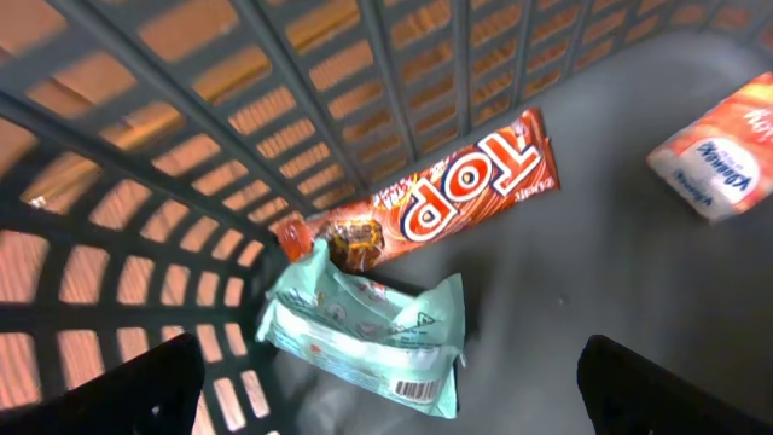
1. If an object sitting exactly at the photo's centre swapped places with the small orange-and-white pouch at (719, 163), which way would that object move, right or left?
right
2. When the small orange-and-white pouch at (719, 163) is dragged toward the photo's centre, which side of it trails, right or left?
right
